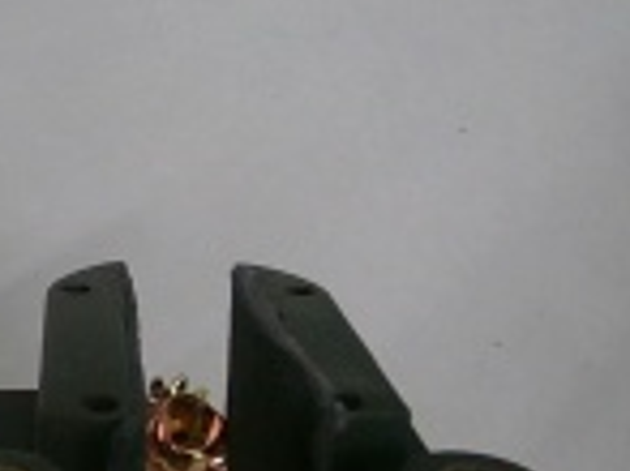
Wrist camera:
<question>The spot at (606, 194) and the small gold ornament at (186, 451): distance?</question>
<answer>13.2 cm or so.</answer>
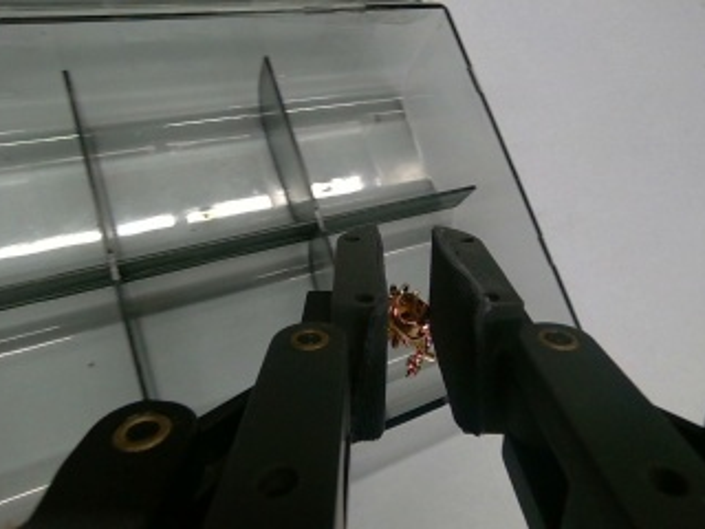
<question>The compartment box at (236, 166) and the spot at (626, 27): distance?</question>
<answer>23.6 cm or so.</answer>
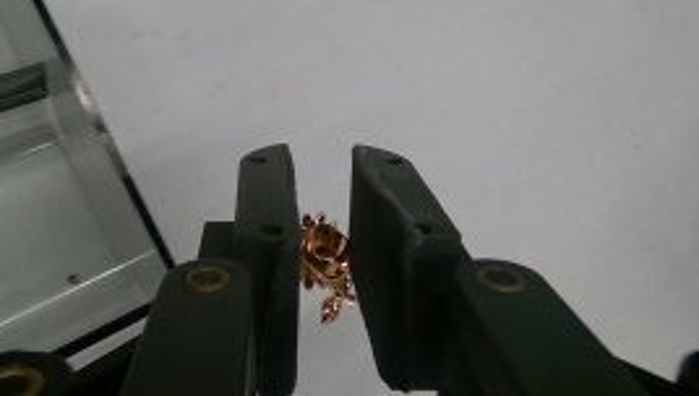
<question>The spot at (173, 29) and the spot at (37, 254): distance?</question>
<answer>7.3 cm or so.</answer>
